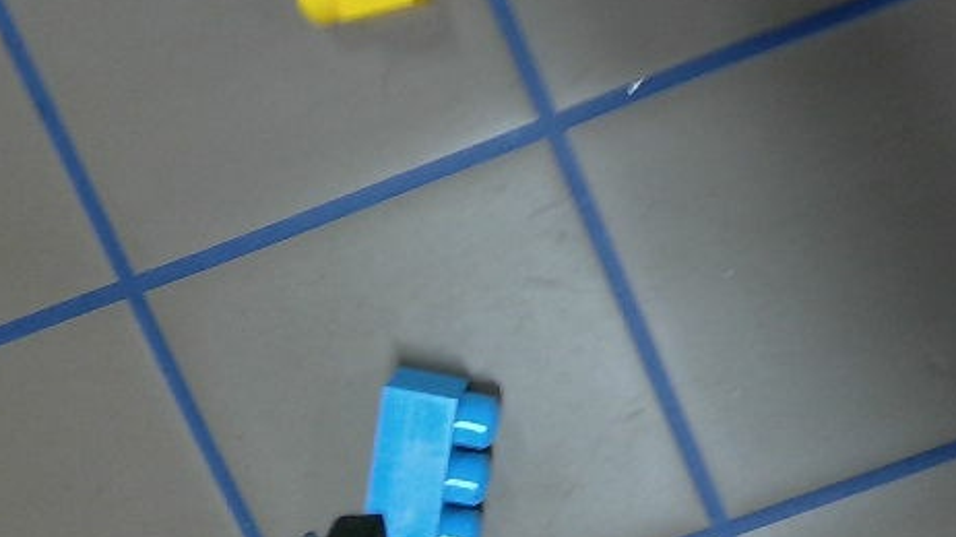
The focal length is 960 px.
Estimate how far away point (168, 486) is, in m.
0.52
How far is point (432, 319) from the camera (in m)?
0.50
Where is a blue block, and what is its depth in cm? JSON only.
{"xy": [436, 426], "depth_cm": 47.7}
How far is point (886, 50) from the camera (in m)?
0.48
